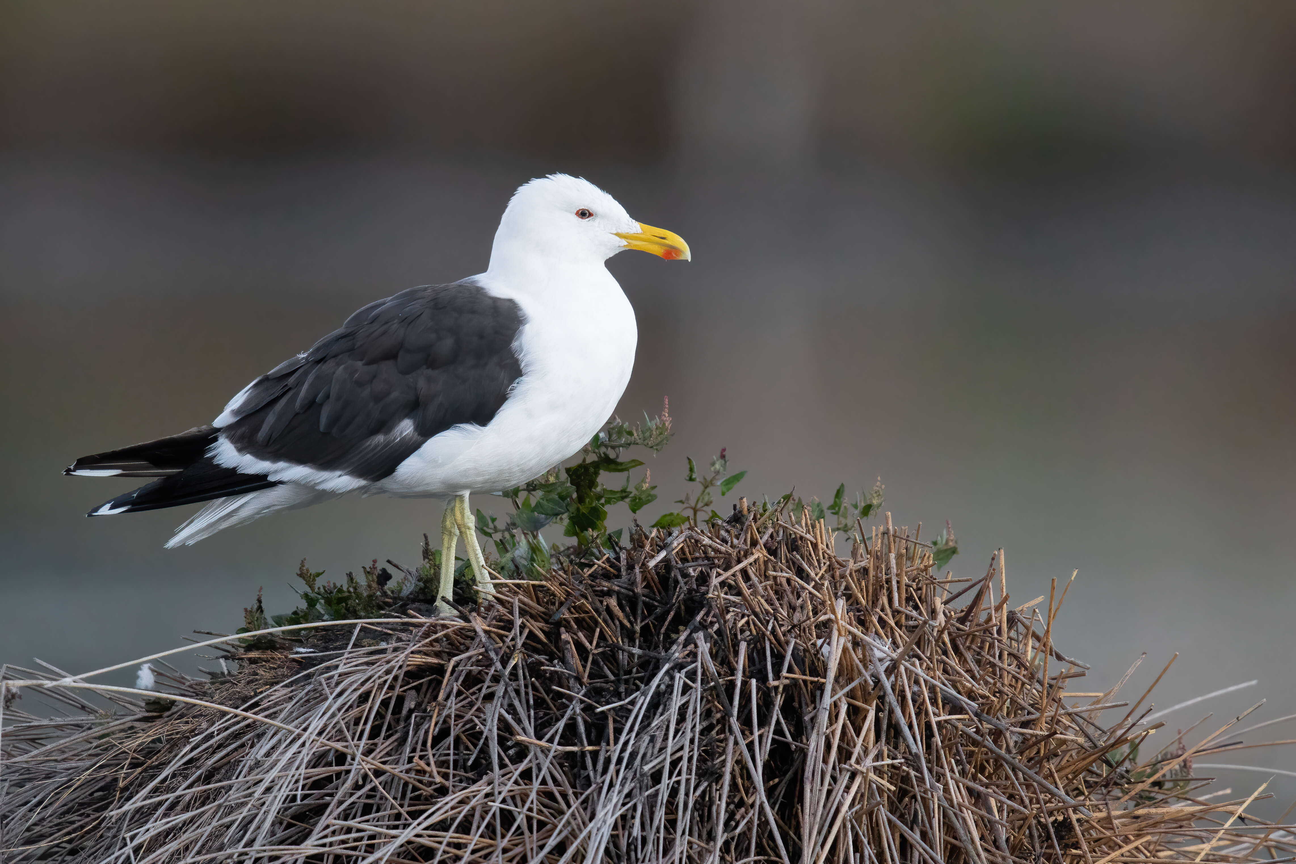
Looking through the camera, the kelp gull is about 38.5 in away.
